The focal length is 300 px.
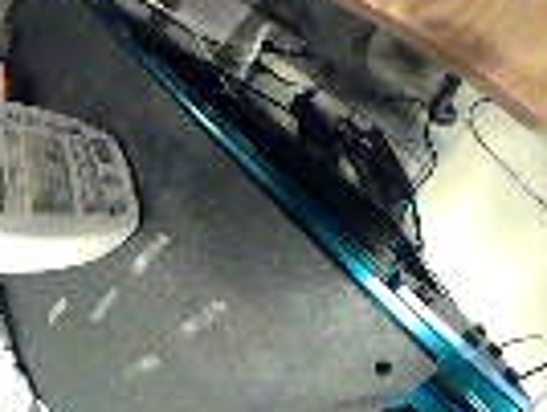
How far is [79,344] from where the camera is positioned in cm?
25.3

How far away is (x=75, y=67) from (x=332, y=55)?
0.488 meters

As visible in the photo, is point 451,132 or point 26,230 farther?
point 451,132

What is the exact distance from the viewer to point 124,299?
230mm

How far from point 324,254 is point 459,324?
0.109 meters

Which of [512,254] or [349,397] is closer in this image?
[349,397]

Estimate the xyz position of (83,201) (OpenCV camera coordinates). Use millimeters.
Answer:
(-120, 1, 175)

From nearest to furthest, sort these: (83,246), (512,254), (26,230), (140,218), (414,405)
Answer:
(26,230)
(414,405)
(83,246)
(140,218)
(512,254)

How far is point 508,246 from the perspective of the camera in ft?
2.555

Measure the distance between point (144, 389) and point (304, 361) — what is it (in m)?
0.141

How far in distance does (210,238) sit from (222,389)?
10.6 cm

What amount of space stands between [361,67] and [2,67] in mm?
930

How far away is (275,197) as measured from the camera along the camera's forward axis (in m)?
0.196

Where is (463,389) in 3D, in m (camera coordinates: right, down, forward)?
(0.111, 0.111, 0.152)

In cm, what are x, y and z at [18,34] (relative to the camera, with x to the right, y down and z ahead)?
(-42.5, -27.0, 35.4)

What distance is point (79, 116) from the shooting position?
260 millimetres

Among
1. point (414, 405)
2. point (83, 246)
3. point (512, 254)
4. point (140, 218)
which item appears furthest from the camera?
point (512, 254)

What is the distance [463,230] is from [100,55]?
3.141ft

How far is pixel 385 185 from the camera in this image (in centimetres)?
82.0

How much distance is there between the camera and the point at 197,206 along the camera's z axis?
205 millimetres

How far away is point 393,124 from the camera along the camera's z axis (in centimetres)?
88.3

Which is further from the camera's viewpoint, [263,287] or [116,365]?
[116,365]

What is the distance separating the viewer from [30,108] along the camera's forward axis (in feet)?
0.557
